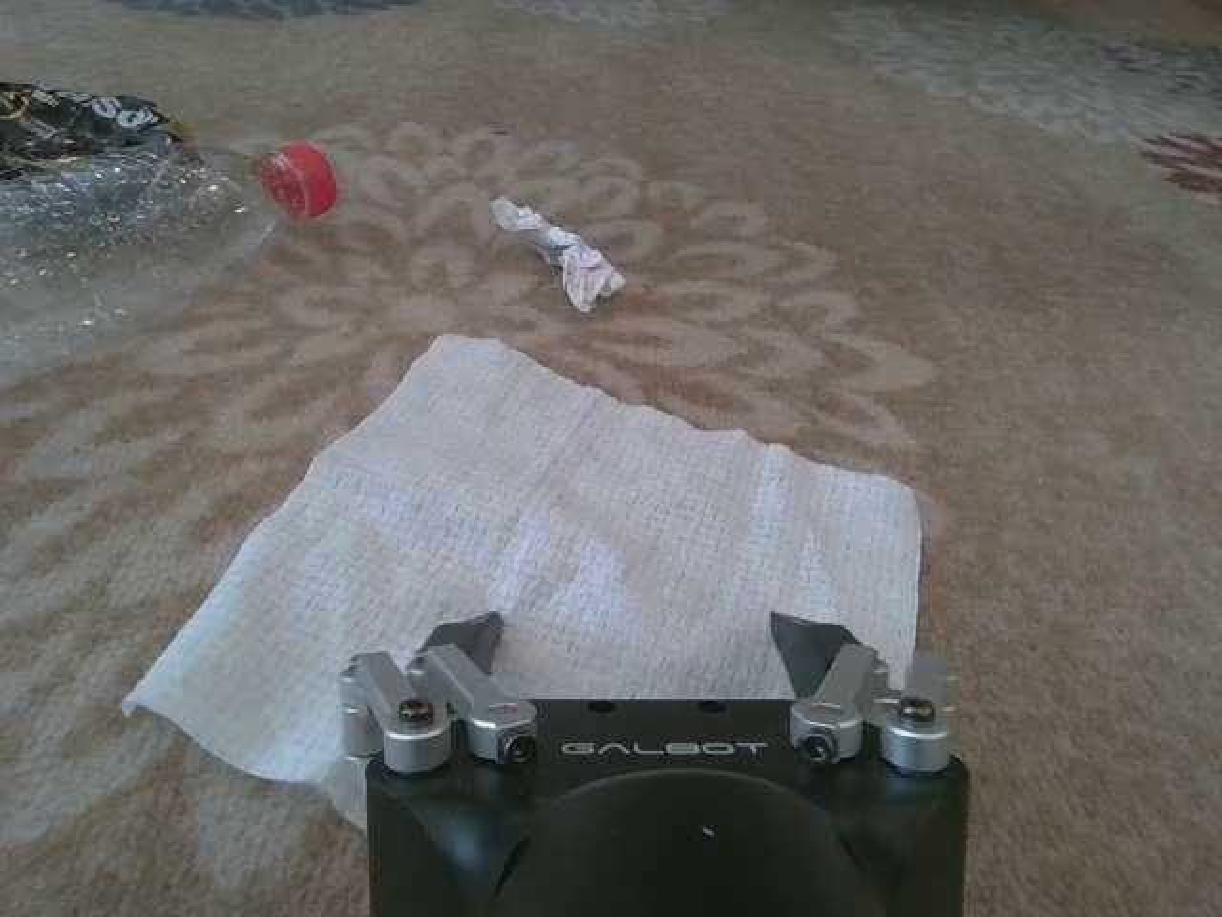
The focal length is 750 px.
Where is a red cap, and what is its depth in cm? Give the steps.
Position in the image: (298, 176)
Edge pixels: (271, 196), (331, 166)
Apparent size = sqrt((331 - 271)^2 + (196 - 166)^2) = 67 px
Actual size ≈ 3.1 cm
Distance = focal length * actual size / apparent size = 750 * 3.1 / 67 = 34.7 cm
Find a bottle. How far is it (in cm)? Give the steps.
Position in the image: (111, 237)
Edge pixels: (126, 149), (178, 311)
Apparent size = sqrt((178 - 126)^2 + (311 - 149)^2) = 170 px
Actual size ≈ 7.5 cm
Distance = focal length * actual size / apparent size = 750 * 7.5 / 170 = 33.1 cm
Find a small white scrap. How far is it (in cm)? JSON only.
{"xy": [587, 276], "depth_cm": 35.1}
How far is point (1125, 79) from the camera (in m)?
0.77
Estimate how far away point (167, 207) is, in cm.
33.5
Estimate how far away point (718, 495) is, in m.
0.27
